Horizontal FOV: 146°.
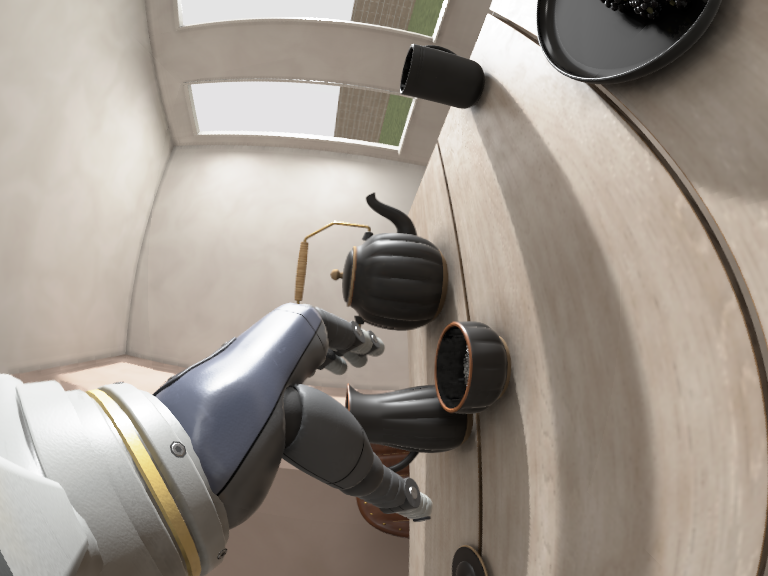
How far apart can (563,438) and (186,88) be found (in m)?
2.98

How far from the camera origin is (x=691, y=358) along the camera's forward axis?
0.09 metres

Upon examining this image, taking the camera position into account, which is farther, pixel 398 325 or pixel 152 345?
pixel 152 345

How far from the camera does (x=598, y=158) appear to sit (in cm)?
16.4

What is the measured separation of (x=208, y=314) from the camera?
2.10 metres

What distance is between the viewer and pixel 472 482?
0.929 ft

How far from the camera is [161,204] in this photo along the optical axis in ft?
7.03

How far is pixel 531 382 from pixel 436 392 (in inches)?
4.44

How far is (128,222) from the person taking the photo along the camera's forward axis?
5.912ft

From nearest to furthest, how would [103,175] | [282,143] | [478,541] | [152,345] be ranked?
[478,541] < [103,175] < [152,345] < [282,143]

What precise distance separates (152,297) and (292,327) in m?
2.69

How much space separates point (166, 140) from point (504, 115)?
3074mm

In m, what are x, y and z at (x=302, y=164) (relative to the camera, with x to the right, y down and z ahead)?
(-0.724, -1.097, 2.455)

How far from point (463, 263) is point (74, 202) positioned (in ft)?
7.45

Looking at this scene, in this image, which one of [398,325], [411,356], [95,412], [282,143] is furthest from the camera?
[282,143]

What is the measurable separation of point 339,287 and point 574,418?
2222mm

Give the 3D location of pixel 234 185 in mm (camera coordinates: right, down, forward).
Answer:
(-1308, -897, 2307)

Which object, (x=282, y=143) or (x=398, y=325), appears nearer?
(x=398, y=325)

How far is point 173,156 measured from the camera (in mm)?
2231

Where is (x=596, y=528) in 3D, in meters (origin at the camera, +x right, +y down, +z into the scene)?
(0.137, 0.155, 0.114)

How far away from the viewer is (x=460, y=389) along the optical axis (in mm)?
315

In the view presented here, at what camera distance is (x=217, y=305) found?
6.968 feet

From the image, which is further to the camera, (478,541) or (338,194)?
(338,194)
